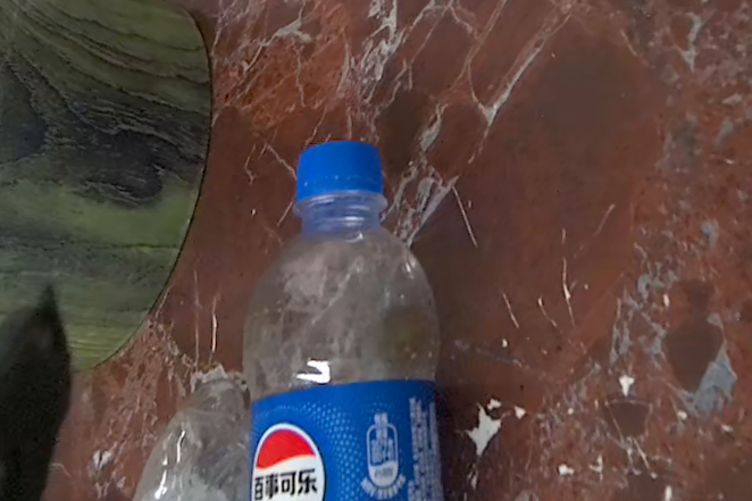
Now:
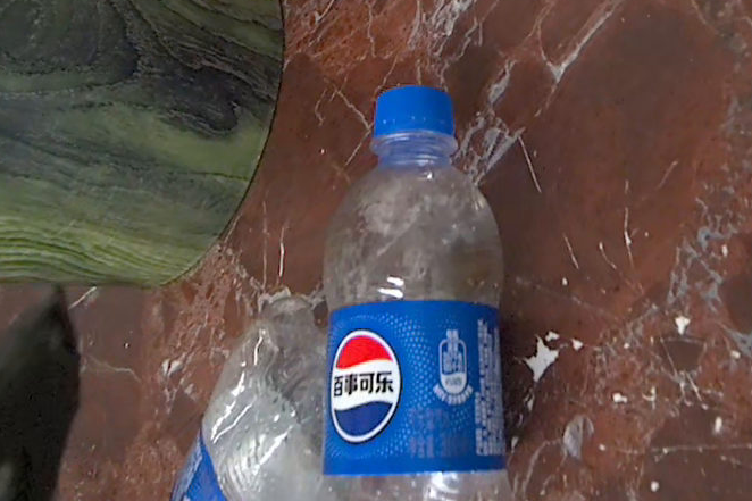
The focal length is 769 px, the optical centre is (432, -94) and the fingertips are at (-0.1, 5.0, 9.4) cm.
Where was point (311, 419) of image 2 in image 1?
out of view
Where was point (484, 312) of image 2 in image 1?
[417, 388]
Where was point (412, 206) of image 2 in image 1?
[340, 273]
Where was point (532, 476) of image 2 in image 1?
out of view
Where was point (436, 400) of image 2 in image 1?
[365, 496]
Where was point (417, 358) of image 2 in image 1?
[343, 450]
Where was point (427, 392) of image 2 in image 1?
[354, 488]
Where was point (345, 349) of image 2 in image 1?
[265, 445]
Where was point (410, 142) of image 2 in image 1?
[335, 204]
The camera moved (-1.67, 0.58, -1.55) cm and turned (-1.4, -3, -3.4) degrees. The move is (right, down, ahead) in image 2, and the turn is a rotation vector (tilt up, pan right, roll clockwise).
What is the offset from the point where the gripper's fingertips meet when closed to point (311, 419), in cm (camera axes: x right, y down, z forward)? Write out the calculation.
Match in image 1: out of view, so can't triangulate
Depth by eye: about 26.6 cm
Right of the camera: about -4.1 cm
Down from the camera: about 16.6 cm
Offset = (right, down, depth) - fingertips = (-4.1, 16.6, 26.6) - (-0.1, 5.0, 9.4) = (-4.0, 11.6, 17.2) cm
Between the fingers? no
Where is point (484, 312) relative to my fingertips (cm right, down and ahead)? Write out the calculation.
Match in image 1: (417, 388)
Lens distortion: small
Corrected for the turn = (417, 388) rotated by (1.4, 3, 3.4) degrees = (430, 361)
Disparity in x = 430 - 484 = -54 px
Pixels from centre = 430 - 432 = -2 px
Depth = (focal length * move right - pixels from centre * move ahead) / disparity = (769 * (-1.67) - (-2) * (-1.55)) / (-54) = (-1284.23 - 3.1) / (-54) = -1287.33 / (-54) = 23.8 cm
Right of the camera: about 1.6 cm
Down from the camera: about 11.7 cm
Offset = (right, down, depth) - fingertips = (1.6, 11.7, 23.8) - (-0.1, 5.0, 9.4) = (1.7, 6.7, 14.4) cm
Between the fingers? no
